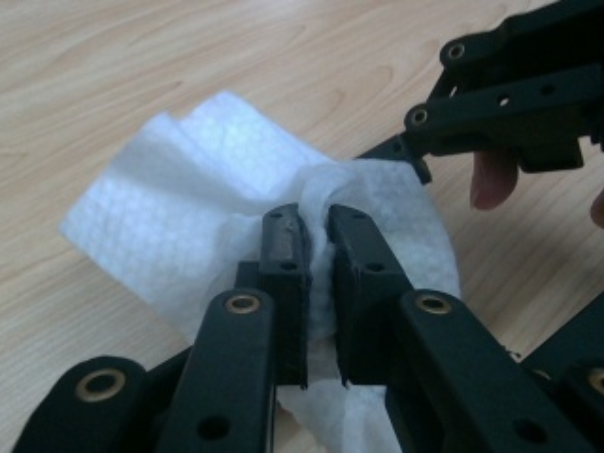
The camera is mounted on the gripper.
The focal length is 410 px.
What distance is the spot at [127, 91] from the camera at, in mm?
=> 226 mm
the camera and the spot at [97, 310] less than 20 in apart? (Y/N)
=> Y
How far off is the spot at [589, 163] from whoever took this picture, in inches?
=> 9.5 in
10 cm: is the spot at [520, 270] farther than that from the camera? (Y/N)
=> Y
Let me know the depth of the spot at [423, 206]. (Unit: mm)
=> 105 mm
